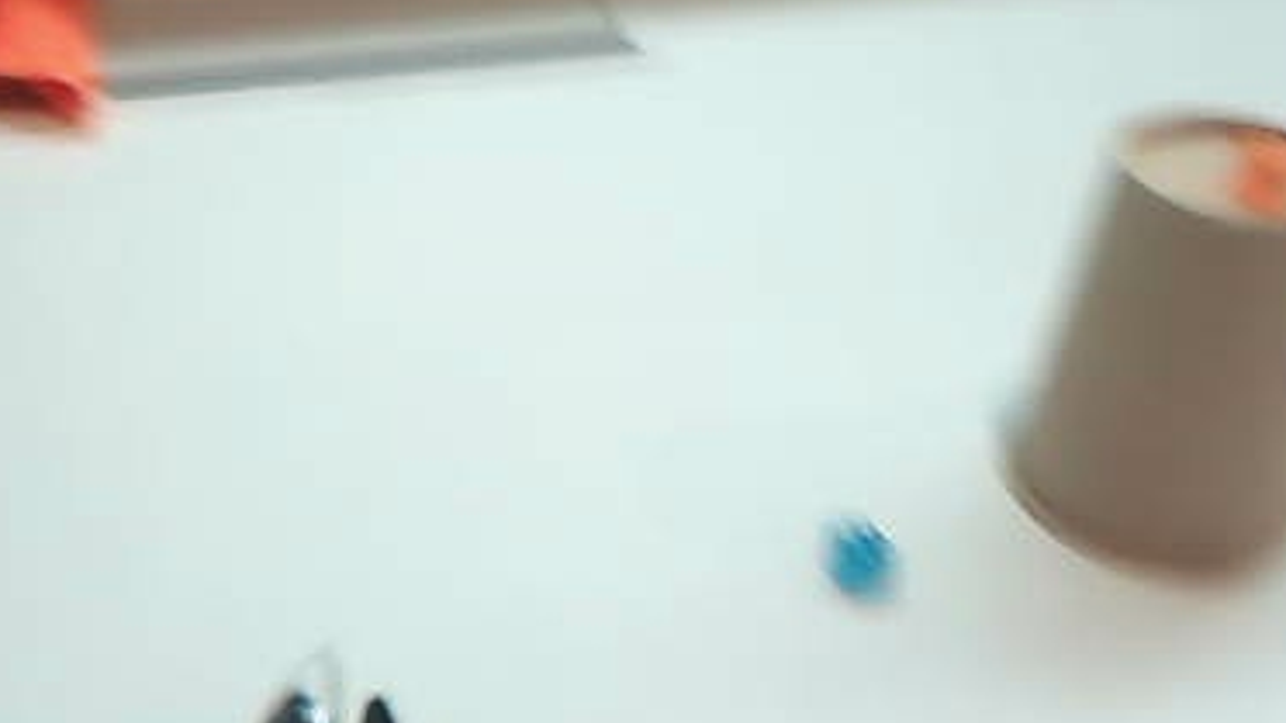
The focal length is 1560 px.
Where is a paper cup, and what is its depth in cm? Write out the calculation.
Position in the image: (1156, 454)
Edges: (1140, 557), (1227, 119)
Size in the image = √((1227 − 1140)² + (557 − 119)²) = 447 px
Actual size ≈ 10.5 cm
Depth = focal length × actual size ÷ size in the image = 1560 × 10.5 ÷ 447 = 36.6 cm
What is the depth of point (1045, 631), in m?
0.35
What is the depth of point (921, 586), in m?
0.37
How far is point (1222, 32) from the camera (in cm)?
64.4
